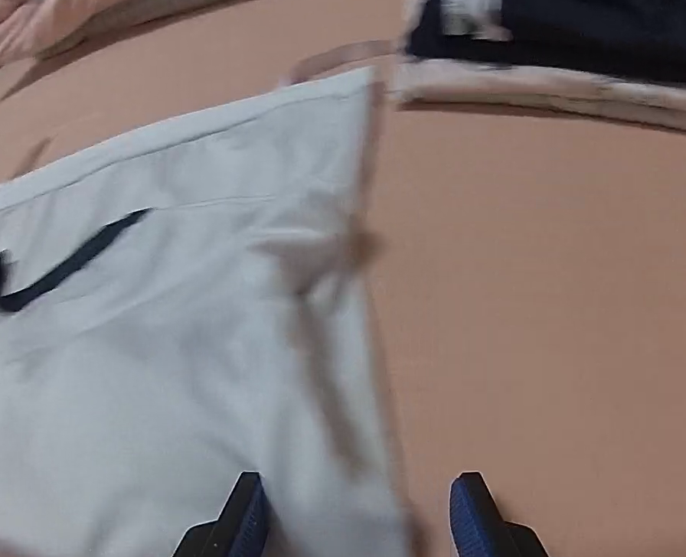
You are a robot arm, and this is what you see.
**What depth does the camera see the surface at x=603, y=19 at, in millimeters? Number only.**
217

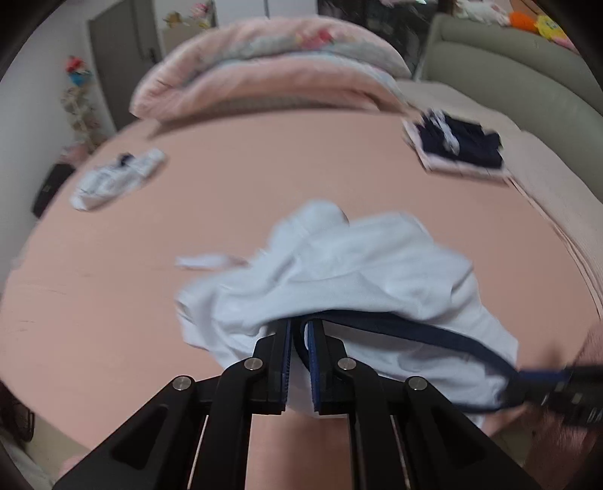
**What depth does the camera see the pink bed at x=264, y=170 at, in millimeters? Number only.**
386

